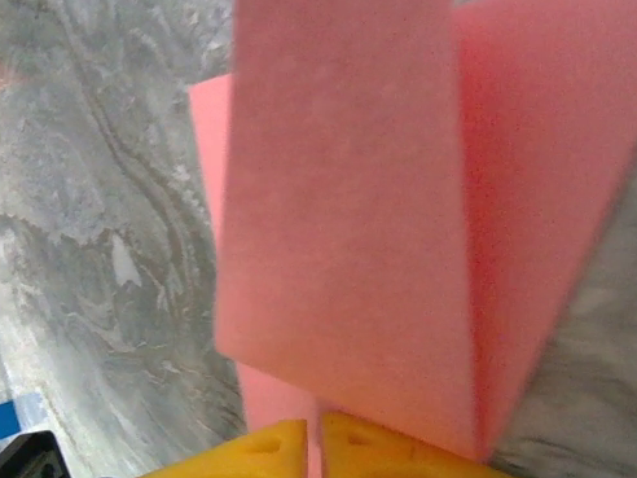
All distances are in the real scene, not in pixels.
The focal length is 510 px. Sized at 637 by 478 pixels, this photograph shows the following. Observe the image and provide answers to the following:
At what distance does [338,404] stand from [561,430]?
1.50 inches

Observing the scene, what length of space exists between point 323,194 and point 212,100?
3.8cm

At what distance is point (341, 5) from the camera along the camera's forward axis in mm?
64

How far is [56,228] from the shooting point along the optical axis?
21.4 cm

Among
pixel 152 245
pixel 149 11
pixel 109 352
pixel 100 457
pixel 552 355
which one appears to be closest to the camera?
pixel 552 355

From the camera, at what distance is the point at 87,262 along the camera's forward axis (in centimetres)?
19.1

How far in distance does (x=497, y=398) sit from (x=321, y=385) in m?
0.03

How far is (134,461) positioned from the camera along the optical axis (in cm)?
20.4

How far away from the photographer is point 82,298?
0.21 meters

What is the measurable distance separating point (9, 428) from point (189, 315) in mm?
438

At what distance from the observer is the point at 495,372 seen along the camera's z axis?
0.215 feet

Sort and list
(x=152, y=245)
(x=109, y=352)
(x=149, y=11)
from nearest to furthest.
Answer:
(x=149, y=11), (x=152, y=245), (x=109, y=352)

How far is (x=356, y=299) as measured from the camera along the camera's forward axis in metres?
0.08

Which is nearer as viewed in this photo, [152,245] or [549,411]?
[549,411]

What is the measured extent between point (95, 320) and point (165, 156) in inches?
4.21

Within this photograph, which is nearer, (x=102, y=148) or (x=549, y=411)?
(x=549, y=411)

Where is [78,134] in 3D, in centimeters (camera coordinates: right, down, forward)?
(-8.1, -3.5, 16.8)

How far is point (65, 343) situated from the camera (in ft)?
0.82

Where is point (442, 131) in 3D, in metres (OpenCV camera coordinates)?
(0.015, -0.013, 0.062)

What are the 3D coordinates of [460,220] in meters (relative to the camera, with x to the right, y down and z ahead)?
(0.018, -0.002, 0.063)

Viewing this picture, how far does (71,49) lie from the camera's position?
0.509 ft

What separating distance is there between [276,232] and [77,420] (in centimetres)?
24.0

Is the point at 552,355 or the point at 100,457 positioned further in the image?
the point at 100,457
